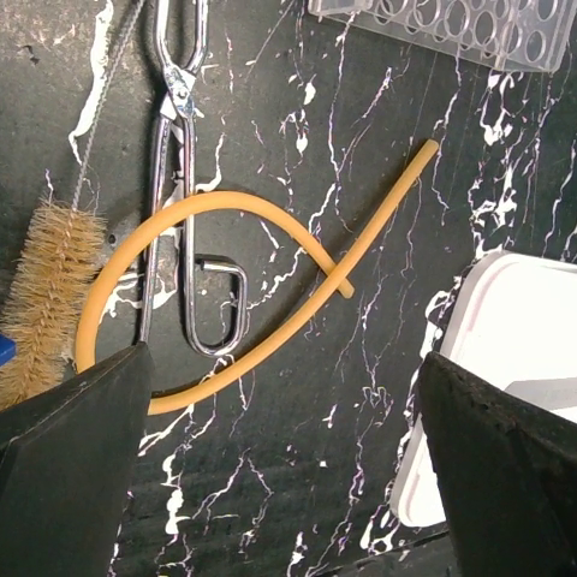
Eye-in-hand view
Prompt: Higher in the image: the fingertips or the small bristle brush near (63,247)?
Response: The small bristle brush near (63,247).

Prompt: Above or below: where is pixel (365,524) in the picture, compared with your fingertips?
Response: Below.

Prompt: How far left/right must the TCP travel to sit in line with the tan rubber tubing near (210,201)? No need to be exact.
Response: Left: 29 mm.

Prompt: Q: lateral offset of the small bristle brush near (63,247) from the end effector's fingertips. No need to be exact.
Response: Left: 77 mm.

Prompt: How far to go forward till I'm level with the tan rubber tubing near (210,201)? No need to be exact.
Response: Approximately 82 mm.

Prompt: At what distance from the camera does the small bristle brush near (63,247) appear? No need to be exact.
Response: Approximately 183 mm.

